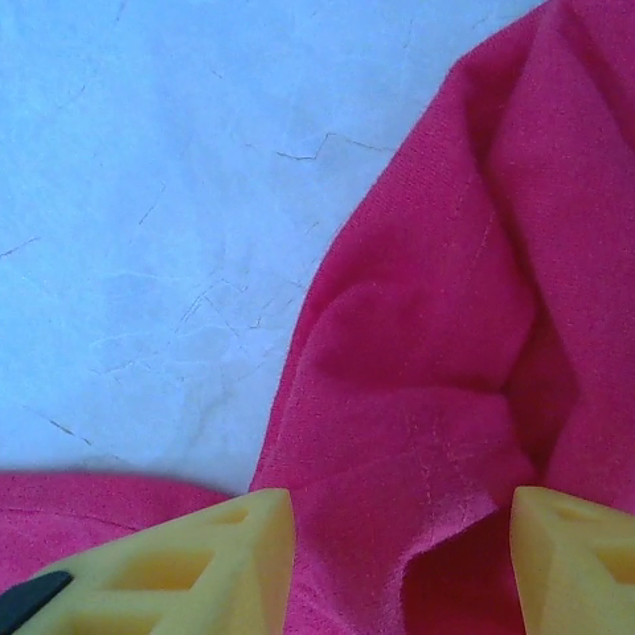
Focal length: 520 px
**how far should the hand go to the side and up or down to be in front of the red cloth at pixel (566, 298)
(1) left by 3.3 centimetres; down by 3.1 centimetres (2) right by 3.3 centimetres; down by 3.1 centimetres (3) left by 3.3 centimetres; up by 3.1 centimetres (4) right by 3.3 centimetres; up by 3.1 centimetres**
4

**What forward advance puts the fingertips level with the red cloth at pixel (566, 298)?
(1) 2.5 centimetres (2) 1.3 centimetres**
1

